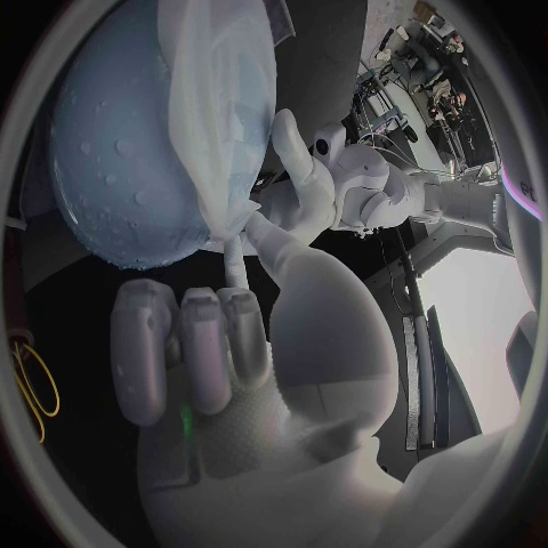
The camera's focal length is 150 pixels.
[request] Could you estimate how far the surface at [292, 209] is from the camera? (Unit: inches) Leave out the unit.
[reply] 7.5
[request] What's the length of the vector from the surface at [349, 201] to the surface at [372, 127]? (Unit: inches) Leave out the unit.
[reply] 50.2
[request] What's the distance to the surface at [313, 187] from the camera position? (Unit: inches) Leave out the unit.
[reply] 5.9
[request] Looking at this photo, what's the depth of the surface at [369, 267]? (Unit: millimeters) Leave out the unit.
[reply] 2308
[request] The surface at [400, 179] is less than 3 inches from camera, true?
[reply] no
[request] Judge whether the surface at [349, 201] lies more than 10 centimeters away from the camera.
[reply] yes
